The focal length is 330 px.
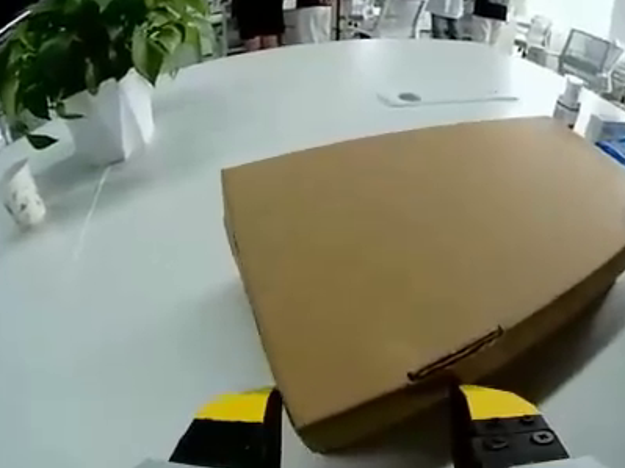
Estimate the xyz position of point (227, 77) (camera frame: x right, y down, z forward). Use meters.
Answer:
(-0.209, -0.362, 0.697)

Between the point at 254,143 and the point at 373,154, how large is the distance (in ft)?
0.880

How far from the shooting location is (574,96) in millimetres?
287

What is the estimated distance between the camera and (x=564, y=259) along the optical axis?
0.116 meters

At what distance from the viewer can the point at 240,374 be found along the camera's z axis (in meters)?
0.195

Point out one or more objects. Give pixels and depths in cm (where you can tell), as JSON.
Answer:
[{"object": "potted plant", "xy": [99, 50]}, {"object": "white round table", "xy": [44, 343]}, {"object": "paper cup", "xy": [18, 193]}, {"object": "shoe box", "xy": [428, 257], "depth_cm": 12.6}]

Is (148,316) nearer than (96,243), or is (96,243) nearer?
(148,316)

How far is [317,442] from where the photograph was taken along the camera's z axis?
3.86 inches

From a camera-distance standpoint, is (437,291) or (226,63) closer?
(437,291)

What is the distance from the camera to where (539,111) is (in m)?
0.482

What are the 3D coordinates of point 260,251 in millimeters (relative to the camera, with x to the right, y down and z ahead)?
(-22, 7, 139)

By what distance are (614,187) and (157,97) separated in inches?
32.19

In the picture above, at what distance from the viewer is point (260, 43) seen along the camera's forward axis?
7.989ft

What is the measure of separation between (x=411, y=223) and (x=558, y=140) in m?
0.170

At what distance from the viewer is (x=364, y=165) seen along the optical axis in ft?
0.588

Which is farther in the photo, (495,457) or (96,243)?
(96,243)

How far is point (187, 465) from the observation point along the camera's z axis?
0.205 ft

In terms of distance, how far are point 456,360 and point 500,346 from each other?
0.024 metres
